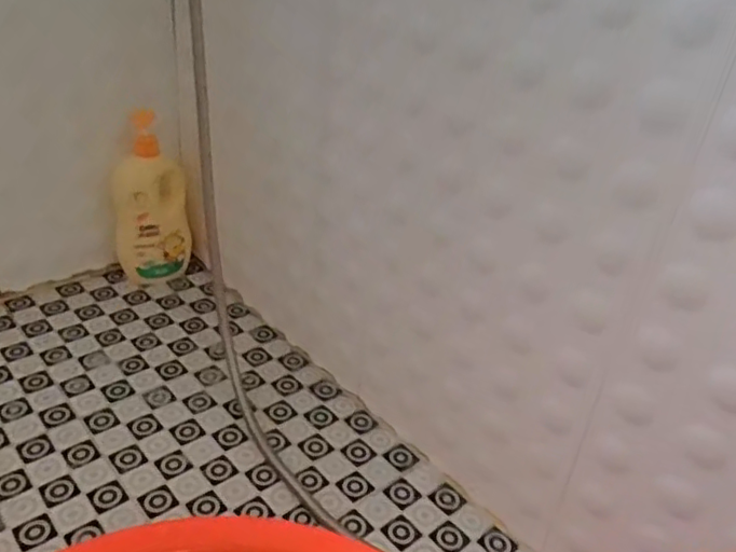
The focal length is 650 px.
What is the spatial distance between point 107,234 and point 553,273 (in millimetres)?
768

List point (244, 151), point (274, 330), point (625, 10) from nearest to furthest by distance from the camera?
point (625, 10)
point (244, 151)
point (274, 330)

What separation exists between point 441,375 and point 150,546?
1.143 feet

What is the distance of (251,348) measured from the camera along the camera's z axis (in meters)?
0.956

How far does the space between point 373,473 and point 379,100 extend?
434mm

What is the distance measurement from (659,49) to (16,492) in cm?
74.2

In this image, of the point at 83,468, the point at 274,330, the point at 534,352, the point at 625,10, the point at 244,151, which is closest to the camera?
the point at 625,10

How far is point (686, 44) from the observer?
42.7 centimetres

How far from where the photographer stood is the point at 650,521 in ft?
1.889

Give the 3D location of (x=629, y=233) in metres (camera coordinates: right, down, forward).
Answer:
(0.211, -0.034, 0.522)

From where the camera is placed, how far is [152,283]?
1.076 meters

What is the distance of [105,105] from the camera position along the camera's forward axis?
968 mm

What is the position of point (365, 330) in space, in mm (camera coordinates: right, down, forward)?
(-3, 67, 799)

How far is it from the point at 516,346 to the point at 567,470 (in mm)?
133

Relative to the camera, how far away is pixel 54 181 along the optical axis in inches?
39.38

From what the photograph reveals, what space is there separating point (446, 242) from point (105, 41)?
602 millimetres

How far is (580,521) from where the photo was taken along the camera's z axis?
0.646m

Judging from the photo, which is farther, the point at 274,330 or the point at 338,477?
the point at 274,330

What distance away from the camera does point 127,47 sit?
0.939 meters

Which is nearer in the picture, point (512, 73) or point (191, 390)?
point (512, 73)

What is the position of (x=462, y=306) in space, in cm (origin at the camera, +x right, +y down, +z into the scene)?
(9.7, 3.2, 66.8)

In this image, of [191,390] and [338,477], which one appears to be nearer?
[338,477]

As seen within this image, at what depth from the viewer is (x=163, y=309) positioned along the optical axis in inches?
40.29
